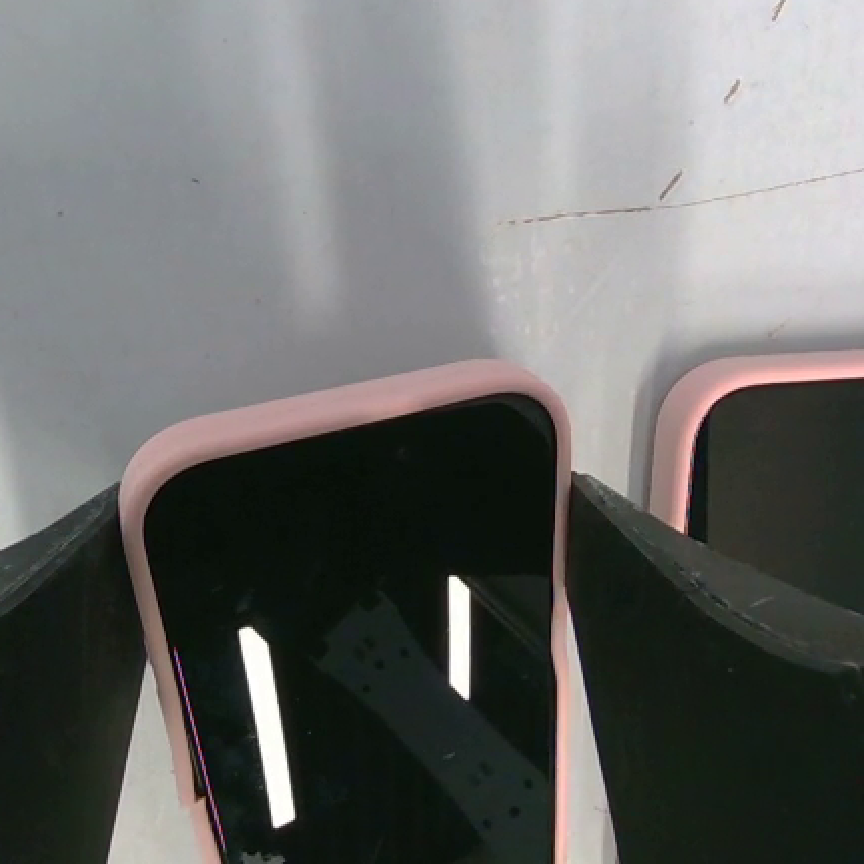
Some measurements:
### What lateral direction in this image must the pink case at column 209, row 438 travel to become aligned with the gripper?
right

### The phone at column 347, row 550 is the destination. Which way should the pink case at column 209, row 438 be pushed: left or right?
right

